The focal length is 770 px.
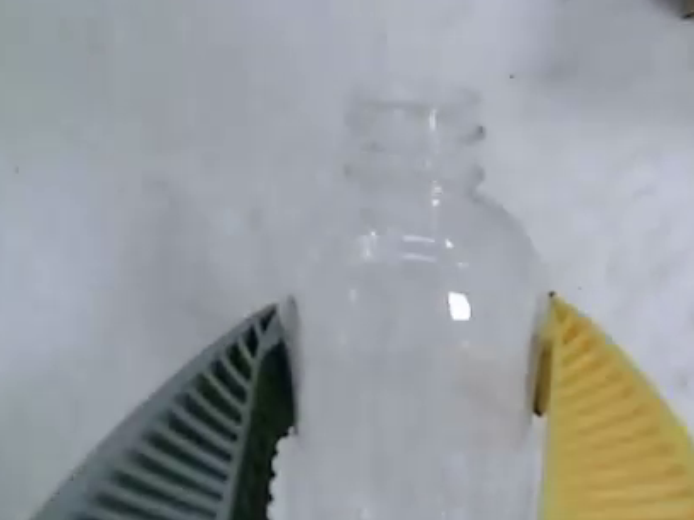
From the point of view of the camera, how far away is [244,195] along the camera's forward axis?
8.34 inches

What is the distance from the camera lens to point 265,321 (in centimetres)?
14.1

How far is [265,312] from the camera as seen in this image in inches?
5.62

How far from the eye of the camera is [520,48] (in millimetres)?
200

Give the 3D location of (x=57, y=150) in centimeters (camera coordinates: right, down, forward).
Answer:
(-7.8, -3.0, 21.2)

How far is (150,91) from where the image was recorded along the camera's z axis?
207mm

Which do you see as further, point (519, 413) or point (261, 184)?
point (261, 184)

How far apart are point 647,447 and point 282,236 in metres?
0.125

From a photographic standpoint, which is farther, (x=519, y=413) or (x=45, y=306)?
(x=45, y=306)

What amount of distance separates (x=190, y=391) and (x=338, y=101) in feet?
0.353

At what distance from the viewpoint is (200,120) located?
20.8 cm

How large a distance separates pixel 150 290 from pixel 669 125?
149 mm

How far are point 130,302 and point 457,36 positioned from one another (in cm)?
11.6

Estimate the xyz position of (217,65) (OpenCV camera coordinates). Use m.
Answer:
(-0.035, -0.052, 0.205)

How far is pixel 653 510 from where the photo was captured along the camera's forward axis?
0.324 feet

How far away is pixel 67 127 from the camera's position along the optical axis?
21.0 cm

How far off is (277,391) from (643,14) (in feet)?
0.461

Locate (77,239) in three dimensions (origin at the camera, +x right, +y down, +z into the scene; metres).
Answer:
(-0.074, -0.006, 0.216)

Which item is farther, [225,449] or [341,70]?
[341,70]

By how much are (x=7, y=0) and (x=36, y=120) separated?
32 millimetres

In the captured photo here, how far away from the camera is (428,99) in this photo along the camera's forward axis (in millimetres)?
204
